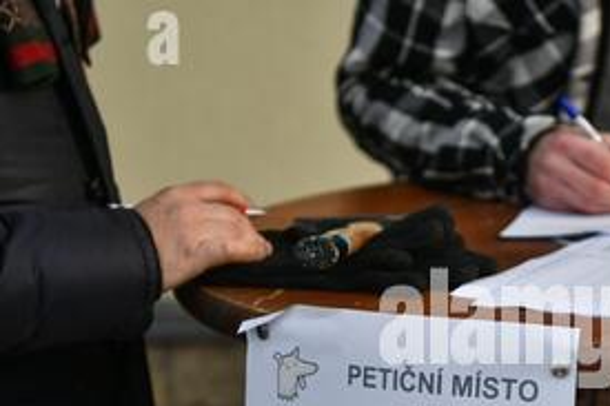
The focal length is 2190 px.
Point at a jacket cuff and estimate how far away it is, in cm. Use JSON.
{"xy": [94, 278], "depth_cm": 177.6}
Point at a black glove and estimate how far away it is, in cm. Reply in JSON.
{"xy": [369, 262], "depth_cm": 186.8}
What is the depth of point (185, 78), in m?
3.221
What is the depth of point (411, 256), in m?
1.883
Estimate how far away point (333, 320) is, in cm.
175.7
